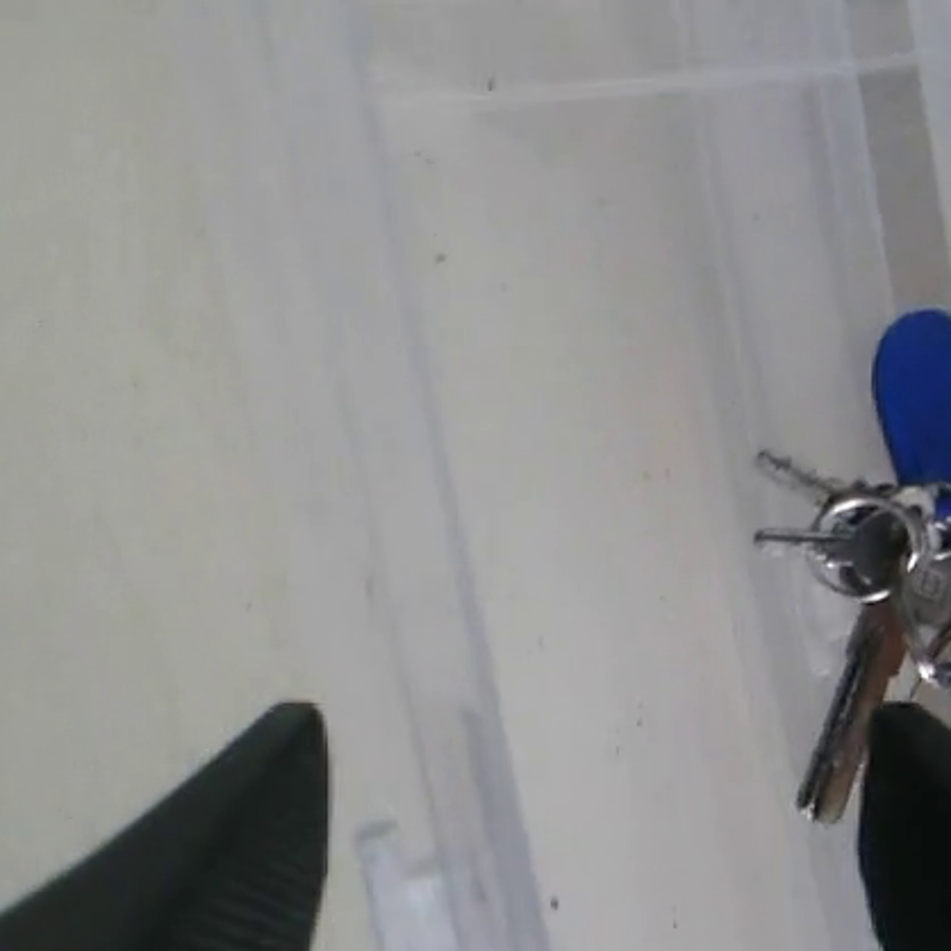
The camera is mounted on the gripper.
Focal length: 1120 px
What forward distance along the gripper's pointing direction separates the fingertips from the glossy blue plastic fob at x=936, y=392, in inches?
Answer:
About 4.2 in
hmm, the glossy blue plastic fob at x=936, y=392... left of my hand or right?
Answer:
Right
